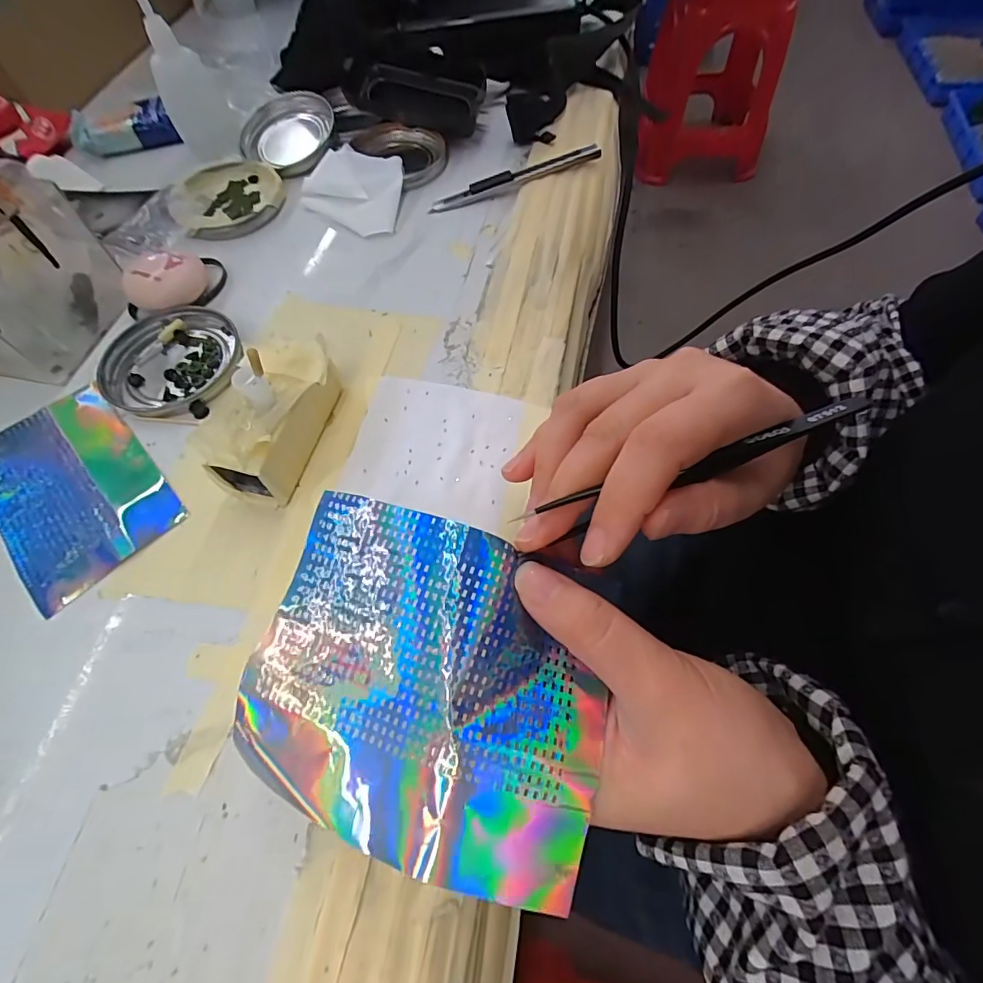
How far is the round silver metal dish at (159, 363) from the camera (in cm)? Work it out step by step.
Opposite edges: (98, 363), (238, 362)
True size: about 8.5 cm
Apparent size = sqrt((238 - 98)^2 + (363 - 362)^2) = 140 px
Focal length: about 480 px
Distance = focal length * true size / apparent size = 480 * 8.5 / 140 = 29.1 cm
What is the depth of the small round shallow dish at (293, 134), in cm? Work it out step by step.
Opposite edges: (240, 134), (333, 134)
True size: about 7.5 cm
Apparent size = 333 - 240 = 93 px
Distance = focal length * true size / apparent size = 480 * 7.5 / 93 = 38.7 cm
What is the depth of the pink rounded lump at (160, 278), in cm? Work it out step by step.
Opposite edges: (122, 287), (207, 274)
True size: about 5.4 cm
Apparent size = sqrt((207 - 122)^2 + (287 - 274)^2) = 86 px
Distance = focal length * true size / apparent size = 480 * 5.4 / 86 = 30.1 cm
